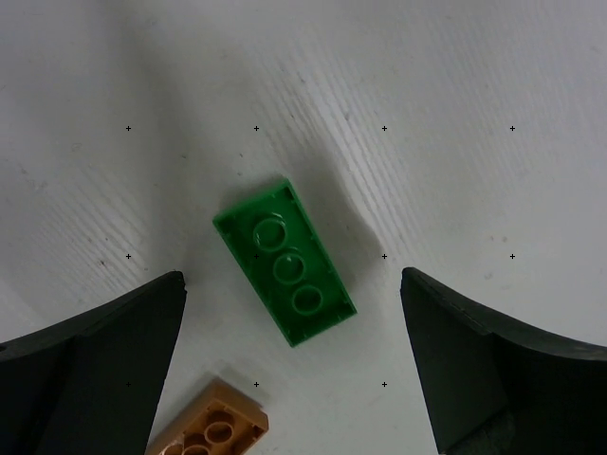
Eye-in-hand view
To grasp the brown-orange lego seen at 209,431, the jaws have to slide left.
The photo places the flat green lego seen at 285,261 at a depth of 14.9 centimeters.
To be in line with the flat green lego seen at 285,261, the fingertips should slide 0.3 centimeters to the left.
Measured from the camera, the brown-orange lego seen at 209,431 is 16.8 centimeters away.
